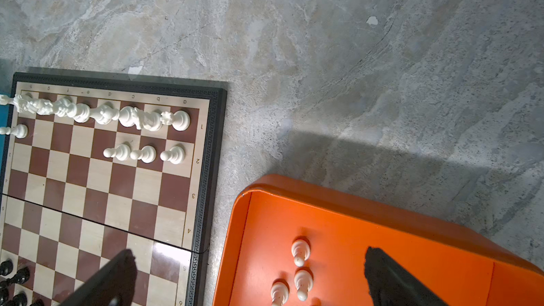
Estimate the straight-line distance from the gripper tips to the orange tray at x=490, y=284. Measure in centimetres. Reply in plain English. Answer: The straight-line distance between the gripper tips and the orange tray at x=490, y=284 is 19.3 centimetres.
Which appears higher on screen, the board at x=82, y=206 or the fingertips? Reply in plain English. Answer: The board at x=82, y=206 is higher in the frame.
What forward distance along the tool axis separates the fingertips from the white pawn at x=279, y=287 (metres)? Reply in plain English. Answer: Measured along the approach axis, the fingertips are short of the white pawn at x=279, y=287 by 0.058 metres.
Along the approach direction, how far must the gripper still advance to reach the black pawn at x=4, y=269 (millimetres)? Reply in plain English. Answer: Looking down the gripper's axis, the fingertips are behind the black pawn at x=4, y=269 by 118 millimetres.
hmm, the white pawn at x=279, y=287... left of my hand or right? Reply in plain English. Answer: The lateral correction needed for the white pawn at x=279, y=287 is to the right.
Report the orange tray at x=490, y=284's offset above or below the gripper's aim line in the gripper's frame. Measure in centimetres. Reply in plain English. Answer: The up/down offset of the orange tray at x=490, y=284 from the tool axis, in the gripper's own frame, is 7.9 centimetres down.
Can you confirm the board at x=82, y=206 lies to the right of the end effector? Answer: No.
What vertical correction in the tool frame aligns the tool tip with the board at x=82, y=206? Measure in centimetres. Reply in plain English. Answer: In the end effector's frame, the vertical correction needed to align with the board at x=82, y=206 is 9.8 centimetres down.
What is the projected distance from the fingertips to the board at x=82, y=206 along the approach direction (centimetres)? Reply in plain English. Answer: Measured along the approach axis, the fingertips are short of the board at x=82, y=206 by 13.2 centimetres.
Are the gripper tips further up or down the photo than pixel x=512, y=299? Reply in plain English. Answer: The gripper tips are further up in the photo.
